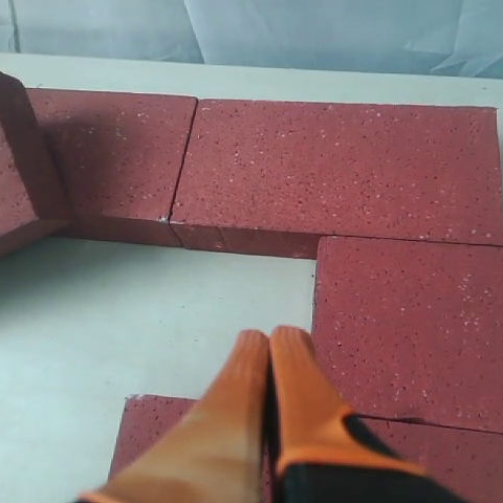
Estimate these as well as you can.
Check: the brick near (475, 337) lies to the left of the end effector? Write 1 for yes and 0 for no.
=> 0
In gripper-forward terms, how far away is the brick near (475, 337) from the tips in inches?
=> 6.9
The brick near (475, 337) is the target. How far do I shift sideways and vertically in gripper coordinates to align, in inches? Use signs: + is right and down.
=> [5.0, 4.1]
